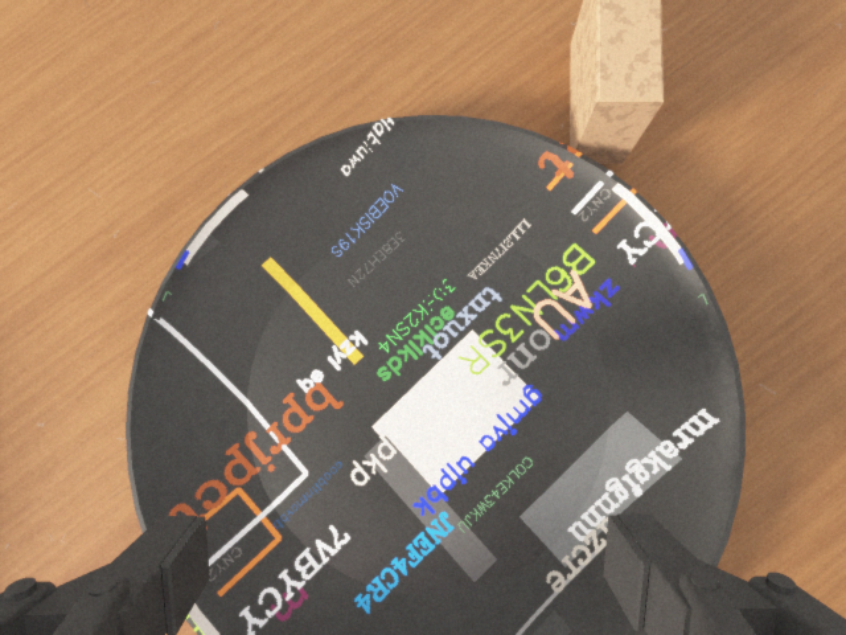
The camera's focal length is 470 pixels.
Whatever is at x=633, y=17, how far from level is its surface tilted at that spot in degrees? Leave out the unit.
0
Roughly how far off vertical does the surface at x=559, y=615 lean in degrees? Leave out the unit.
68
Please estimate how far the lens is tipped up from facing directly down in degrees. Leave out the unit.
11
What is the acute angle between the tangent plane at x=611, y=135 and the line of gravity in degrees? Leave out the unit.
0
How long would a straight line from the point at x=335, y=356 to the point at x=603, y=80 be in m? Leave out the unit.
0.13
